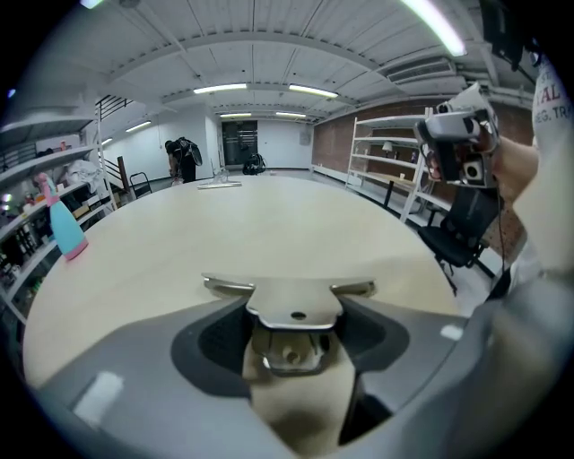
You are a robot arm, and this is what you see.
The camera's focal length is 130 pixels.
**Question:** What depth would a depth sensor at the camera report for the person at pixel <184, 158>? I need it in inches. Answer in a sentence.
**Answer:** The person at pixel <184, 158> sits 80.4 inches from the camera.

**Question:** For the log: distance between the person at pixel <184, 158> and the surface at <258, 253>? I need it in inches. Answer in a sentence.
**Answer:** As the crow flies, the person at pixel <184, 158> to the surface at <258, 253> is 119.9 inches.

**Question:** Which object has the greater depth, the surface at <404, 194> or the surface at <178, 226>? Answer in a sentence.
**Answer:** Comparing the surface at <178, 226> and the surface at <404, 194>, the more distant object is the surface at <404, 194>.

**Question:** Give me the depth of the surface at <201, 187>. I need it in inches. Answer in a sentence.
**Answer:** The surface at <201, 187> lies at roughly 19.1 inches from the camera.

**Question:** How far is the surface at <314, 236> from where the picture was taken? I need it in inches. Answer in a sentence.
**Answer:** The distance between the lens and the surface at <314, 236> is 8.8 inches.

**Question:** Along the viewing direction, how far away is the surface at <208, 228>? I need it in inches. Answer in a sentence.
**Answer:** From where the picture was taken, the surface at <208, 228> is about 9.3 inches away.

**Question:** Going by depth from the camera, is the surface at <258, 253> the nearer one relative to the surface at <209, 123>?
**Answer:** yep

